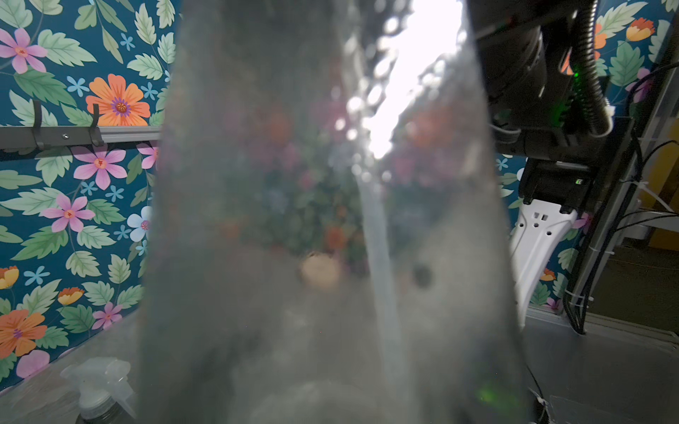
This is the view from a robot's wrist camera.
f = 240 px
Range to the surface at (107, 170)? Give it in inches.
20.7 in

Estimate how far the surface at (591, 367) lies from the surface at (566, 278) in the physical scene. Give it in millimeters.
201 mm

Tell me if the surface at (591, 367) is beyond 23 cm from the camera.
yes

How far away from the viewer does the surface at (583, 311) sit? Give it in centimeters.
57.2 cm

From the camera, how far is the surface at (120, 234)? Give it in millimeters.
569 mm

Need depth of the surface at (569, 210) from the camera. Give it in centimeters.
33.4 cm

